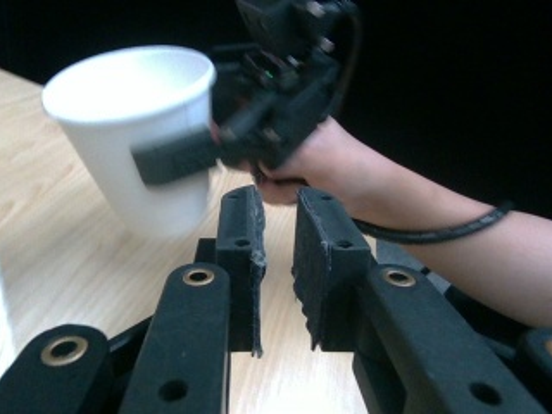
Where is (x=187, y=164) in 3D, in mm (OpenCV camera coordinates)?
(-49, -23, 202)

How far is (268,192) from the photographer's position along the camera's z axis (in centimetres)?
27.7

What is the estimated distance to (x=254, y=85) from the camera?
9.35 inches

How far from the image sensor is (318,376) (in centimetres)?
29.0

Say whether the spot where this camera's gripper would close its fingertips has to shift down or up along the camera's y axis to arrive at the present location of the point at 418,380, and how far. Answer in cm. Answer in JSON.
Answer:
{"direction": "down", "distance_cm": 1.7}

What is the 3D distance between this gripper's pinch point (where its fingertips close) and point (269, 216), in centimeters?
32.8

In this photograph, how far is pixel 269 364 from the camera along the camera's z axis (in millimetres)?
284

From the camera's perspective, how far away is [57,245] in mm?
302

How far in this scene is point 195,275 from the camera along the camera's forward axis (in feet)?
0.243

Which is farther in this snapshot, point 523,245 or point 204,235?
point 204,235

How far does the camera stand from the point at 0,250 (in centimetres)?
27.8

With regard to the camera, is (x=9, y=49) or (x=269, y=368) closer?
(x=269, y=368)

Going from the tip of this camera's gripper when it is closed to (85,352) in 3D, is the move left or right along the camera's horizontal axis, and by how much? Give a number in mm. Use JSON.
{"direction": "left", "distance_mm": 28}

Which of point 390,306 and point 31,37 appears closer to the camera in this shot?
point 390,306

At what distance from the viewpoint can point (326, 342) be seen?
88mm

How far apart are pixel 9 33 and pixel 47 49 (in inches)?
5.39

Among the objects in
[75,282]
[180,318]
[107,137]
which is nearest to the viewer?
[180,318]

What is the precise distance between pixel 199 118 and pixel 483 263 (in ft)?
0.838

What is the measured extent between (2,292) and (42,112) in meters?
0.295

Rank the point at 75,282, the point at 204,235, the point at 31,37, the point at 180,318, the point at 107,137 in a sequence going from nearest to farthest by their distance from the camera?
the point at 180,318, the point at 107,137, the point at 75,282, the point at 204,235, the point at 31,37

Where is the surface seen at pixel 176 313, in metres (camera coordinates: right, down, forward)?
(-0.017, 0.018, 0.062)

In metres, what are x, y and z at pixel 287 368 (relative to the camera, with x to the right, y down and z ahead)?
(0.008, 0.123, 0.287)

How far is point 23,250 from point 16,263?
0.53 inches

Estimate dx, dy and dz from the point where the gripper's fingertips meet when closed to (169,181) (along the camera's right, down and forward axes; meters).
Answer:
(-0.059, -0.022, 0.091)

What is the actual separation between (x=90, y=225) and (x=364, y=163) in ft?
0.811

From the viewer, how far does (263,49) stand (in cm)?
23.9

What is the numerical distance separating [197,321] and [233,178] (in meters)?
0.426
